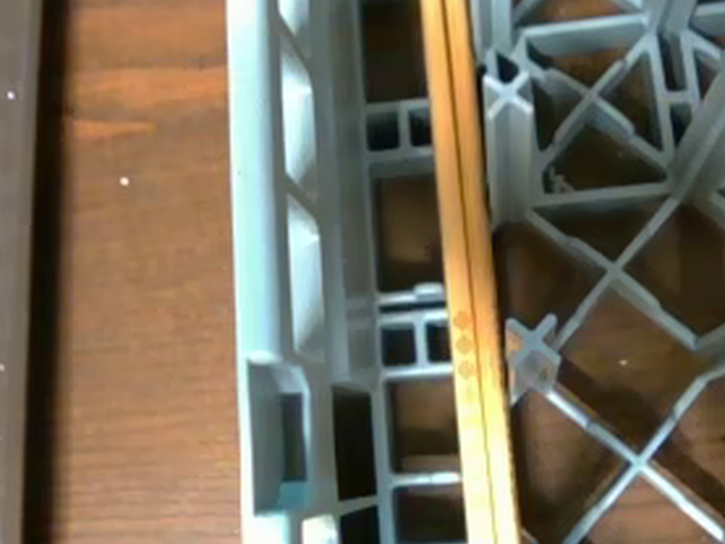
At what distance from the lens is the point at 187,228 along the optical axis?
0.288 m

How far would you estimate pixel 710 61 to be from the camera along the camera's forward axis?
9.93 inches

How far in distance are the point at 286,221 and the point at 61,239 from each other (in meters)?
0.143

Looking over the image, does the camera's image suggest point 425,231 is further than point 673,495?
Yes

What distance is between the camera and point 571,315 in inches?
9.91

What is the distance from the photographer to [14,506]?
275 mm

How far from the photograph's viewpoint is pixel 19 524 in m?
0.273

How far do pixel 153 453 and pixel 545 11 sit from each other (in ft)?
0.620

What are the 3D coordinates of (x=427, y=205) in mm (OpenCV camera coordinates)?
(21, -21, 266)

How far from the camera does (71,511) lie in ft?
0.897

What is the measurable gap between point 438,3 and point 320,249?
0.329ft

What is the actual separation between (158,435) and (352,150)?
11.0cm

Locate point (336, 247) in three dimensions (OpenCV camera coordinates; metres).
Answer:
(-0.006, -0.006, 0.218)

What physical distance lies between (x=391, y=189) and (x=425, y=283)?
33 millimetres

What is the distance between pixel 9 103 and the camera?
30.9 centimetres

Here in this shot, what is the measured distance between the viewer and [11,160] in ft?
0.998

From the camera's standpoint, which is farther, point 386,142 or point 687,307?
point 386,142

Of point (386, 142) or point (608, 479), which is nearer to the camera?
point (608, 479)

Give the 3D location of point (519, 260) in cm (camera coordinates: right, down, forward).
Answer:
(4.8, -0.4, 25.7)

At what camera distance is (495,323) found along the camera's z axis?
23.8 centimetres

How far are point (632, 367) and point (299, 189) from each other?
120 millimetres
